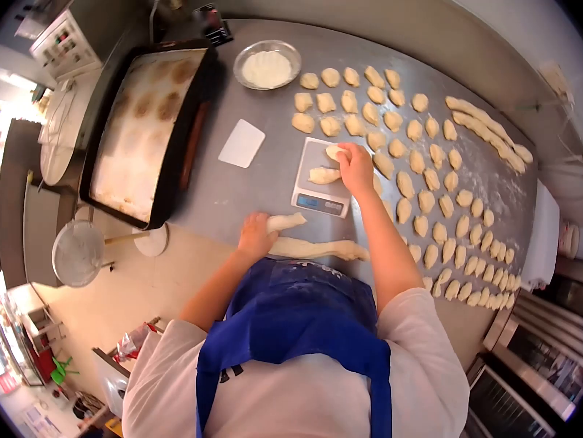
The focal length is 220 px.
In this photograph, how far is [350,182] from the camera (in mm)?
467

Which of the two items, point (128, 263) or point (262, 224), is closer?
point (262, 224)

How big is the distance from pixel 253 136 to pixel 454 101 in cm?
67.3

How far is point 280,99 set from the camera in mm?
580

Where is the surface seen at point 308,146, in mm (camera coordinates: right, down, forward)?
(45, -187, 560)

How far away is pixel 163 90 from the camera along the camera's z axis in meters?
0.522

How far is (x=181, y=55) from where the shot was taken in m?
0.536

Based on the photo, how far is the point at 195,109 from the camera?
54.4 centimetres

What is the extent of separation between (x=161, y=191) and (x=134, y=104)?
34.8 cm

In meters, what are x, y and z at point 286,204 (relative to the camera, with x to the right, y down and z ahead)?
(-0.014, -0.038, 0.592)

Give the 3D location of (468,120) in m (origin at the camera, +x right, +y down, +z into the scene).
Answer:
(0.600, -0.328, 0.520)

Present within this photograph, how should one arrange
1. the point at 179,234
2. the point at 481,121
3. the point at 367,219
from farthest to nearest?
1. the point at 179,234
2. the point at 481,121
3. the point at 367,219

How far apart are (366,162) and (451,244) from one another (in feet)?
1.314

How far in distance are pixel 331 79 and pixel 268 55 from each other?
0.701 feet

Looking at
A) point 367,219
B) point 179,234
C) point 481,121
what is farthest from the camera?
point 179,234

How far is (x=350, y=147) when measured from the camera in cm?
48.2

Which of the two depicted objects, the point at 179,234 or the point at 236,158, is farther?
the point at 179,234

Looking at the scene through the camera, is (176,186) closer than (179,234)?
Yes

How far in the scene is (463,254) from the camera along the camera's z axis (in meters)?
0.563

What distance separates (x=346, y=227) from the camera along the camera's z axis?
0.603 m

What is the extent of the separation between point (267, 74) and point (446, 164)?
1.975 feet

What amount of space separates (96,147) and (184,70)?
430 mm

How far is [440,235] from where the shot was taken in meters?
0.564
